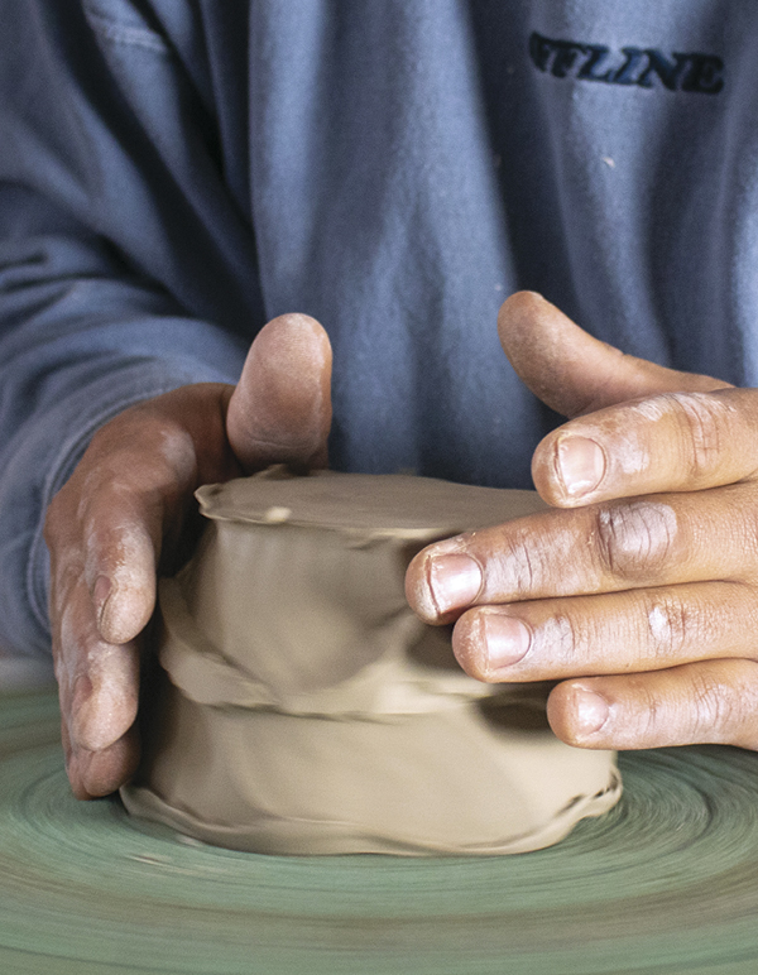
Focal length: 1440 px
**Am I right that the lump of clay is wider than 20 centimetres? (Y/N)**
N

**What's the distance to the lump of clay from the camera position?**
approx. 30.8 centimetres

